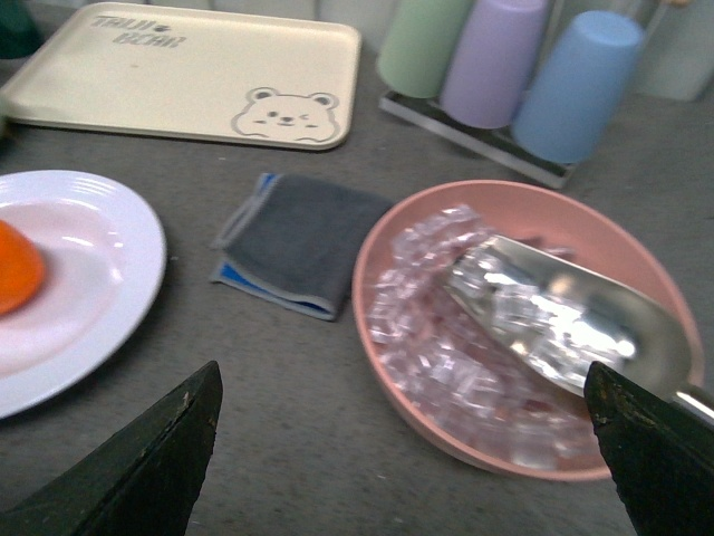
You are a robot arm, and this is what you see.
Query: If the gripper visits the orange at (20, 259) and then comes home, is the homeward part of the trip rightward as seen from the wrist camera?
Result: yes
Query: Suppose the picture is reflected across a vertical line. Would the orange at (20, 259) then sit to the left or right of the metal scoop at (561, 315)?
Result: right
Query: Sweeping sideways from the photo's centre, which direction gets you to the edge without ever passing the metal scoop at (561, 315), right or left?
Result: left
